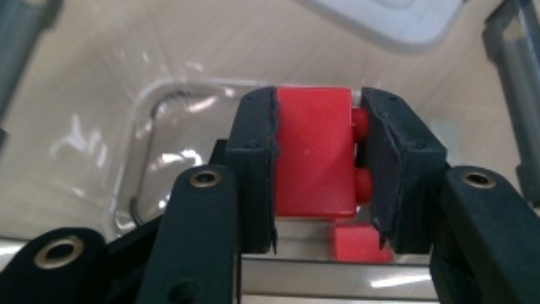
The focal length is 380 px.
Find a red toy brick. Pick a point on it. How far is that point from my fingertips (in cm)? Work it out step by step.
Where the fingertips would meet: at (318, 126), depth: about 11.4 cm
Red toy brick: at (315, 152), depth: about 9.7 cm
Ahead = object depth - fingertip depth = 9.7 - 11.4 = -1.7 cm
Right of the fingertips: about -0.2 cm
Down from the fingertips: about 0.6 cm
Distance = sqrt(ahead^2 + right^2 + down^2) = sqrt((-1.7)^2 + (-0.2)^2 + 0.6^2) = 1.8 cm
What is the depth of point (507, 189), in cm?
6.7
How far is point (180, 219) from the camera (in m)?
0.060
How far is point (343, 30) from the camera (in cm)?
32.5
